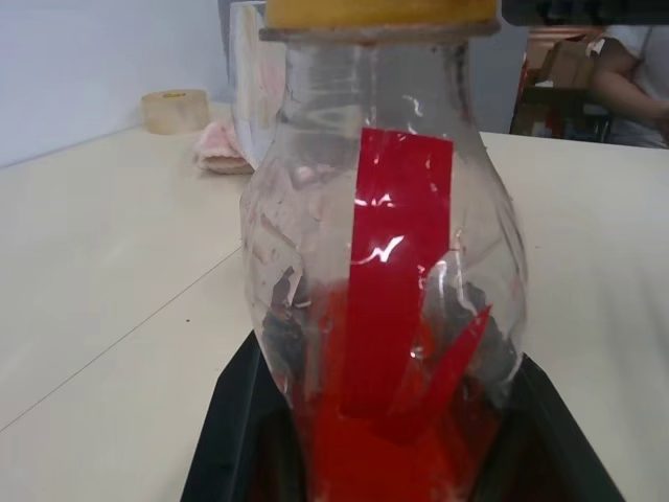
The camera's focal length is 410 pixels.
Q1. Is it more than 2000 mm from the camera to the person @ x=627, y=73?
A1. no

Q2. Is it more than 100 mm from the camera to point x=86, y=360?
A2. yes

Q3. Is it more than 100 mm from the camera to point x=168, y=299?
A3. yes

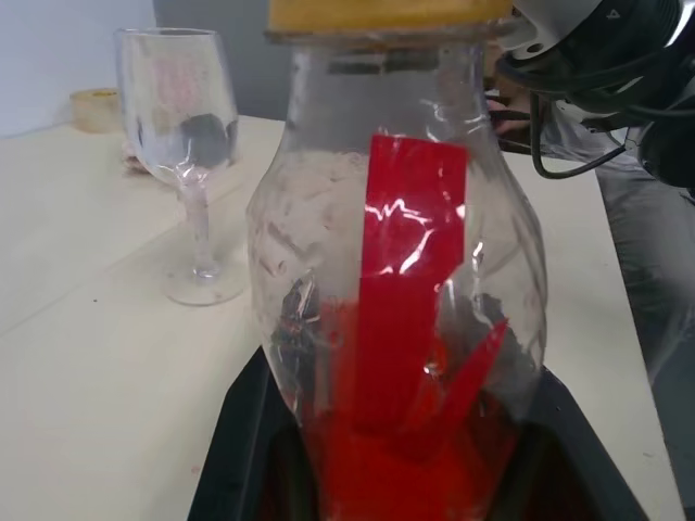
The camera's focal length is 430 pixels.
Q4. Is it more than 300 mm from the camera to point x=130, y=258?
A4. yes

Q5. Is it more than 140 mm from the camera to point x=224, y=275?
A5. yes

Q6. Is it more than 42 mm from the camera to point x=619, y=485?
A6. yes

